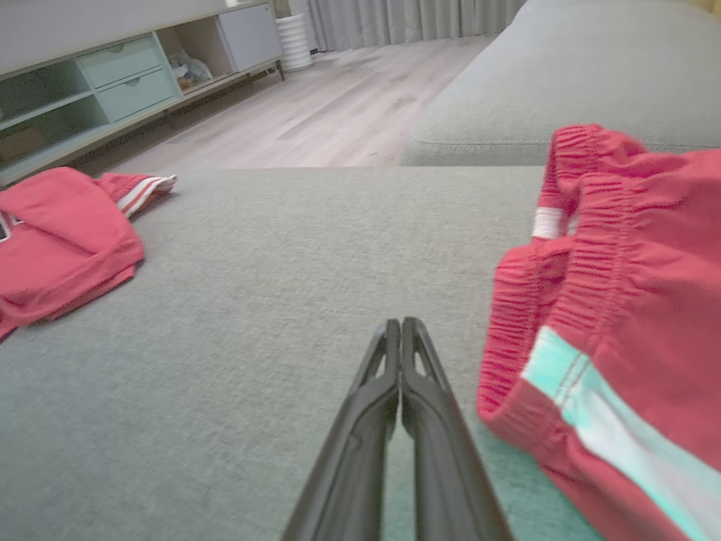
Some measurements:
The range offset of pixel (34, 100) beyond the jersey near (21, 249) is 58.4 inches.
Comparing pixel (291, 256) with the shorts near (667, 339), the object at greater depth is pixel (291, 256).
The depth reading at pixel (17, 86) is 68.3 inches.
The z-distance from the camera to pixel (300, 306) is 8.1 inches.
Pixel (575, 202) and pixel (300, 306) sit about 5.8 inches from each other.
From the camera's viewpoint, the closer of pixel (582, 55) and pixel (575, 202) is pixel (575, 202).
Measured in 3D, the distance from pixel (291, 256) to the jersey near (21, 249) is 8.9 inches.
